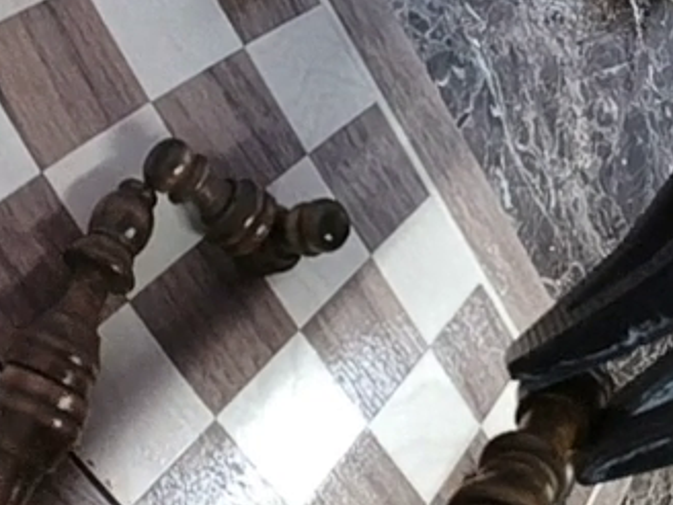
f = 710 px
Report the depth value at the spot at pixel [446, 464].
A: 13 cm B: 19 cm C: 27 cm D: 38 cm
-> B
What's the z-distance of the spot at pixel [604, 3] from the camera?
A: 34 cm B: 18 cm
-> A
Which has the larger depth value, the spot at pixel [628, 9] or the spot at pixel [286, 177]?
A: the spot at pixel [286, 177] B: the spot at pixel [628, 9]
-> B
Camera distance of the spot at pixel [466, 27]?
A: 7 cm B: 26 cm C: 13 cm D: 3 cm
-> B
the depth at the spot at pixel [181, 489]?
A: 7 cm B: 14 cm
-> B
